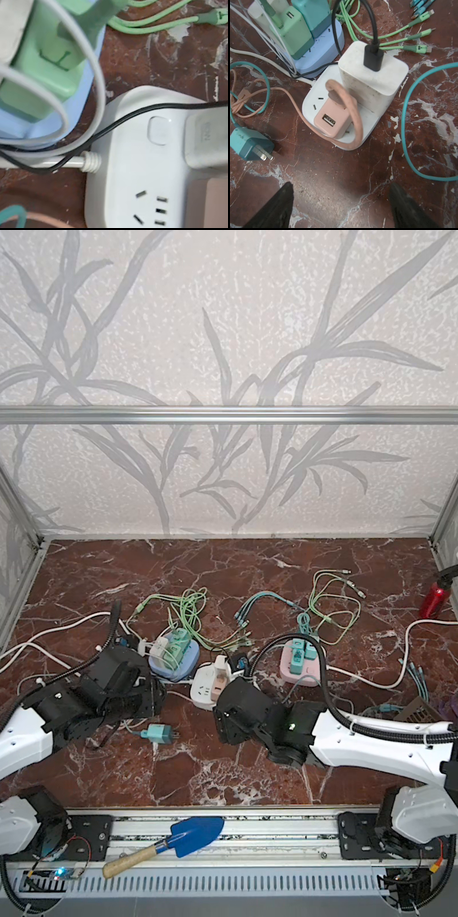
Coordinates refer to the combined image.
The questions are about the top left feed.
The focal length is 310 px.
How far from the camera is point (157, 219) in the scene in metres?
0.186

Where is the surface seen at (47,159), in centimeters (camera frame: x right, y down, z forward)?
(-3.9, 2.5, 17.4)

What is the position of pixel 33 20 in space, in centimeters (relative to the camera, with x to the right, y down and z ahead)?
(-3.1, -3.3, 12.0)

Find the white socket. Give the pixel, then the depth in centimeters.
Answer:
(126, 188), 18.0 centimeters

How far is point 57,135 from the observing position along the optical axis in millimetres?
163

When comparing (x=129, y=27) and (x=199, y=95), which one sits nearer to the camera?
(x=129, y=27)

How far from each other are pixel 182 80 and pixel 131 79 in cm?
4.3

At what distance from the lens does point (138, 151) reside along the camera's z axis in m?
0.189

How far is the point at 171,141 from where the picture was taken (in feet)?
0.660

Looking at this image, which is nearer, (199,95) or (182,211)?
(182,211)

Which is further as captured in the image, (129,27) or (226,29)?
(226,29)

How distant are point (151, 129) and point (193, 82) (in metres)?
0.081

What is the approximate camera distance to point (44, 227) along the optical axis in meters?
0.179

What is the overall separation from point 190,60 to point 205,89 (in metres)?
0.023

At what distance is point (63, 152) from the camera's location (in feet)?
0.584

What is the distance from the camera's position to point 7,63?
99mm

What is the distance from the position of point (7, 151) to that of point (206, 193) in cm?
11.2

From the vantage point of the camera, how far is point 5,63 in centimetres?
9.8
